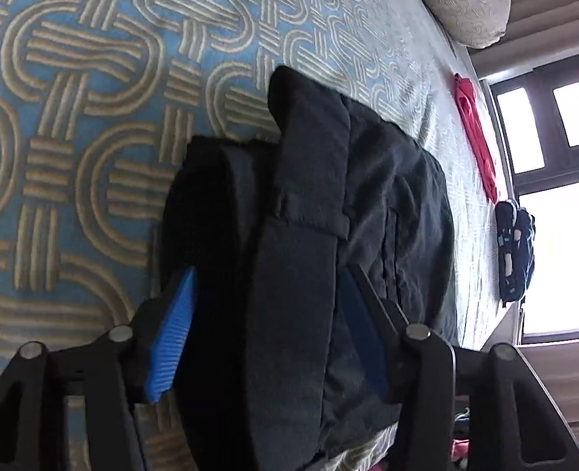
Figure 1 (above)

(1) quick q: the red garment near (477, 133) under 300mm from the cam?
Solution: nope
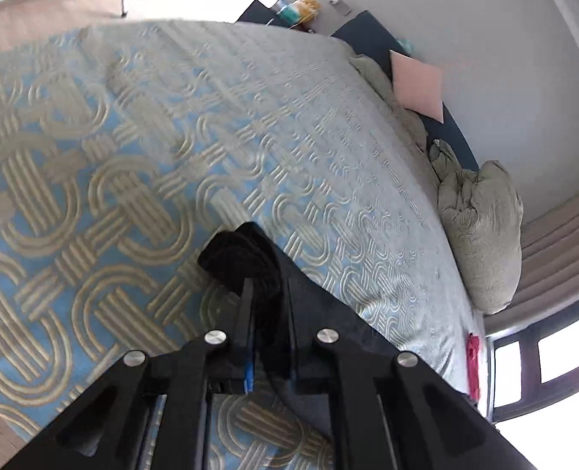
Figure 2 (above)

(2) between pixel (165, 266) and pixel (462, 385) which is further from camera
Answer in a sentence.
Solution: Comparing pixel (165, 266) with pixel (462, 385), the object at greater depth is pixel (462, 385).
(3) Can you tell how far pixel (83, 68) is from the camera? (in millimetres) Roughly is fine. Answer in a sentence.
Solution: The picture puts pixel (83, 68) at a depth of 137mm.
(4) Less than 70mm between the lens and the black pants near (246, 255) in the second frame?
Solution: nope
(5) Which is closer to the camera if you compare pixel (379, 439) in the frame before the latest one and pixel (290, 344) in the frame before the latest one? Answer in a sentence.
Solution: When pixel (379, 439) in the frame before the latest one and pixel (290, 344) in the frame before the latest one are compared by distance to the camera, the closer is pixel (290, 344) in the frame before the latest one.
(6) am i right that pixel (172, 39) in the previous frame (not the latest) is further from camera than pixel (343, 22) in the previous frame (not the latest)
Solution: nope
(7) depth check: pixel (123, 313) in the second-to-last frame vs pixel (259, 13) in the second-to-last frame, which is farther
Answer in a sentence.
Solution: When pixel (123, 313) in the second-to-last frame and pixel (259, 13) in the second-to-last frame are compared by camera distance, the farther is pixel (259, 13) in the second-to-last frame.
